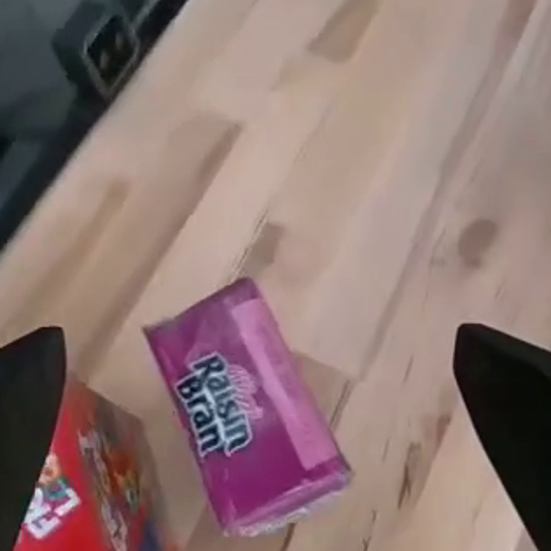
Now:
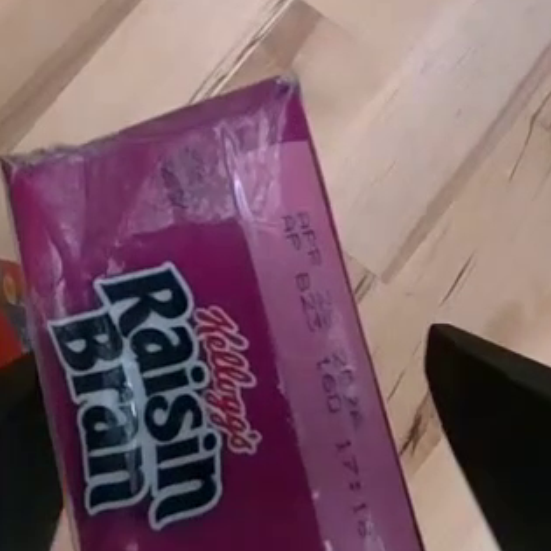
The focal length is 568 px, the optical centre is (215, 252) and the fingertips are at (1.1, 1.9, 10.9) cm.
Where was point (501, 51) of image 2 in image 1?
[397, 227]
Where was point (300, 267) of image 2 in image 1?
[264, 344]
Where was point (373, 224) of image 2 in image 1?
[347, 343]
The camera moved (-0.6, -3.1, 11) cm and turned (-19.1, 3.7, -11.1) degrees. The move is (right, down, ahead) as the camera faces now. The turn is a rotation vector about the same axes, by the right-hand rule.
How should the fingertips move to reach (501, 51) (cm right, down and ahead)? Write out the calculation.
Same point in image 1: (397, 227)
Lens distortion: small
Without the rotation = (397, 227) rotated by (19.1, -3.7, 11.1) degrees = (388, 66)
Disparity in x = 388 - 501 = -113 px
Pixels from centre = 388 - 215 = 173 px
Depth = (focal length * move right - pixels from centre * move ahead) / disparity = (568 * (-0.6) - 173 * 11) / (-113) = (-340.8 - 1903) / (-113) = -2243.8 / (-113) = 19.9 cm
Right of the camera = (x - centre x) * depth / focal length = (501 - 215) * 19.9 / 568 = 10.0 cm
Down from the camera = (y - centre y) * depth / focal length = (51 - 252) * 19.9 / 568 = -7.0 cm
From the fingertips = (right, down, depth) - fingertips = (10.0, -7.0, 19.9) - (1.1, 1.9, 10.9) = (8.9, -8.9, 9.0) cm
Between the fingers? no
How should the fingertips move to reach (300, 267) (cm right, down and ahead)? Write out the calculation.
Same point in image 1: (264, 344)
Lens distortion: small
Without the rotation = (264, 344) rotated by (19.1, -3.7, 11.1) degrees = (227, 158)
Disparity in y = 158 - 267 = -109 px
Pixels from centre = 158 - 252 = -94 px
Depth = (focal length * move down - pixels from centre * move ahead) / disparity = (568 * (-3.1) - (-94) * 11) / (-109) = (-1760.8 - (-1034)) / (-109) = -726.8 / (-109) = 6.7 cm
Right of the camera = (x - centre x) * depth / focal length = (300 - 215) * 6.7 / 568 = 1.0 cm
Down from the camera = (y - centre y) * depth / focal length = (267 - 252) * 6.7 / 568 = 0.2 cm
From the fingertips = (right, down, depth) - fingertips = (1.0, 0.2, 6.7) - (1.1, 1.9, 10.9) = (-0.1, -1.7, -4.2) cm
Between the fingers? no
